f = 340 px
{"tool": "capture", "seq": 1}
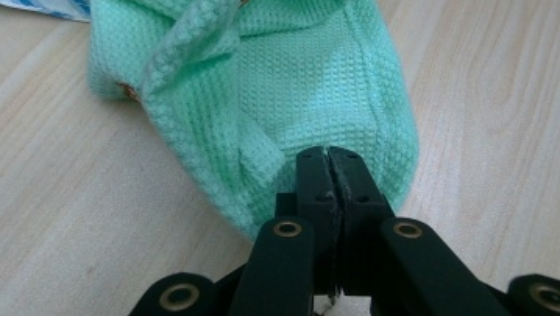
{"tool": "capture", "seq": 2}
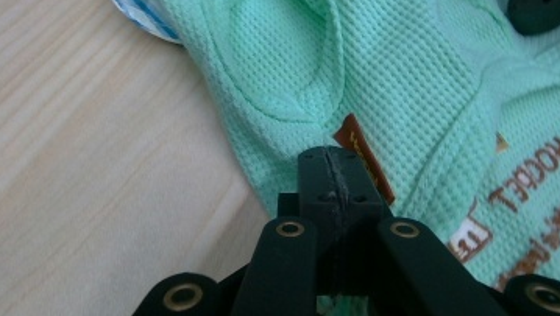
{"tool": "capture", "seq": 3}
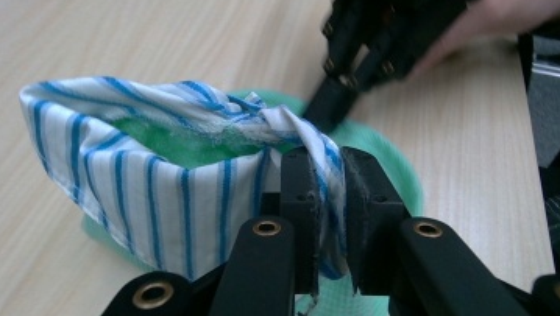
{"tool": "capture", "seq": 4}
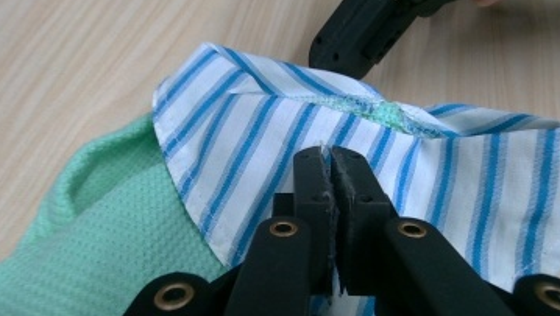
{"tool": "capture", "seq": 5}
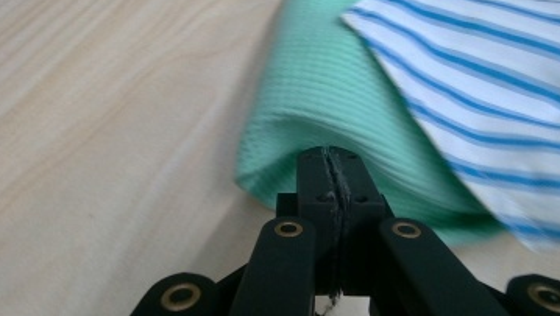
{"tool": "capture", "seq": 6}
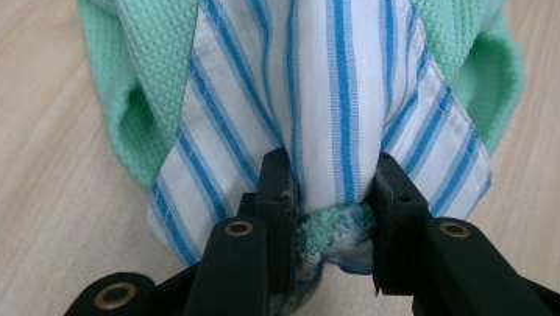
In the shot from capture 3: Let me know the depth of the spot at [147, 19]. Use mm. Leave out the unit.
314

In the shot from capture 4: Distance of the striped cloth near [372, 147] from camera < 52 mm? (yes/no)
No

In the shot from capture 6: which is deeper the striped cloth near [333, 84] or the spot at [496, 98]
spot at [496, 98]

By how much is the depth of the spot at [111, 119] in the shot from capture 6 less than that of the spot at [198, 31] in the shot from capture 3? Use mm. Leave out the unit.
186

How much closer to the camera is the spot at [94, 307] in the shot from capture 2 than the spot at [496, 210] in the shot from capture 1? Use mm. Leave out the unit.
20

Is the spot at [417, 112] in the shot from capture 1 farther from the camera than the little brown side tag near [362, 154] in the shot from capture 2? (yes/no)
Yes

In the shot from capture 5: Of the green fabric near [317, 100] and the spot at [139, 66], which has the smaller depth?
green fabric near [317, 100]

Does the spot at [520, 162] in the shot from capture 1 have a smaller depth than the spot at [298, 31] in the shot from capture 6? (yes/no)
No

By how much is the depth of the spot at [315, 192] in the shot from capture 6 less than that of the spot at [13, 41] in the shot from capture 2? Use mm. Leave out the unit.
44

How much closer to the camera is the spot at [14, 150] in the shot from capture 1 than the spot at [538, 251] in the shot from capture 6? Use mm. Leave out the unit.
23

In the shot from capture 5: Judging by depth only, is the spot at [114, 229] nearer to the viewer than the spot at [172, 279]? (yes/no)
No

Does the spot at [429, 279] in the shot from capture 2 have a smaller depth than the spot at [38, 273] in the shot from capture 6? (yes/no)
Yes

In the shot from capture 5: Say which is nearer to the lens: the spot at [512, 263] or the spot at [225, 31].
spot at [512, 263]

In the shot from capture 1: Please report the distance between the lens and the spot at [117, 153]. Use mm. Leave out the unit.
111

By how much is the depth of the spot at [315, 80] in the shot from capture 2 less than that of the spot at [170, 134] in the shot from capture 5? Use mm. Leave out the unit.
23

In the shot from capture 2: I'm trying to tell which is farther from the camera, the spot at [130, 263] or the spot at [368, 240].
spot at [130, 263]

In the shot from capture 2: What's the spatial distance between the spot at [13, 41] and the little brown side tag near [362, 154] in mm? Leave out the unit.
134

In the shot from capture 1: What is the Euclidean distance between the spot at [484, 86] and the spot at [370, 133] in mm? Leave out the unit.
73

